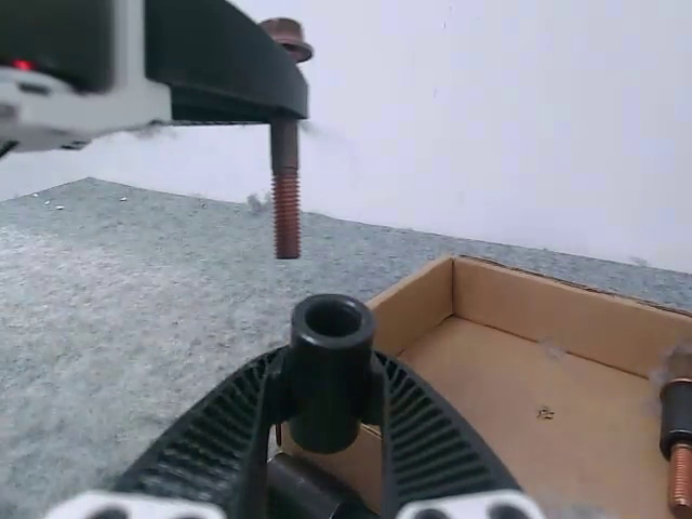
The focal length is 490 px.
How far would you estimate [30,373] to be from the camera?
0.879ft

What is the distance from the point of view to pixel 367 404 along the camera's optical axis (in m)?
0.12

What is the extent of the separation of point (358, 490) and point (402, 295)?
108 mm

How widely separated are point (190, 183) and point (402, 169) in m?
0.26

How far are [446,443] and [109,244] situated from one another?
420 mm

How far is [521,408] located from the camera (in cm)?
23.5

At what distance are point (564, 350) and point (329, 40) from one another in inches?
12.92

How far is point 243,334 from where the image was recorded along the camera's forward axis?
301 millimetres

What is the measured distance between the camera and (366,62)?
0.43m

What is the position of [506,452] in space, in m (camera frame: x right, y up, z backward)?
(0.064, -0.083, -0.211)

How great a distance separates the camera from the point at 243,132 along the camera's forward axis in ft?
1.67

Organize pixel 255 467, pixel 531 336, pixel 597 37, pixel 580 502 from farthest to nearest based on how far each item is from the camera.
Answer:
pixel 597 37 → pixel 531 336 → pixel 580 502 → pixel 255 467

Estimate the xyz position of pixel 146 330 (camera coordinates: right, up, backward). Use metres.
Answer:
(-0.132, -0.044, -0.307)

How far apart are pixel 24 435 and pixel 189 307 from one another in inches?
4.85

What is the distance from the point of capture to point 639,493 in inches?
7.49

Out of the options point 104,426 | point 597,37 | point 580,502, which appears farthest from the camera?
point 597,37

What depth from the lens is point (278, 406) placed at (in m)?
0.11

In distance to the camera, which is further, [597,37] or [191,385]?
[597,37]

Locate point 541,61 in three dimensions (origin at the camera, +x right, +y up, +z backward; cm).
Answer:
(14.0, 15.1, -37.0)

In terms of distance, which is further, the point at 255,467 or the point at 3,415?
the point at 3,415

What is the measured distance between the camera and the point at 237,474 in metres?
0.08

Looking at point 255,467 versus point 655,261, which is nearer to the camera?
point 255,467

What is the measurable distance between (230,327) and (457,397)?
14.8cm
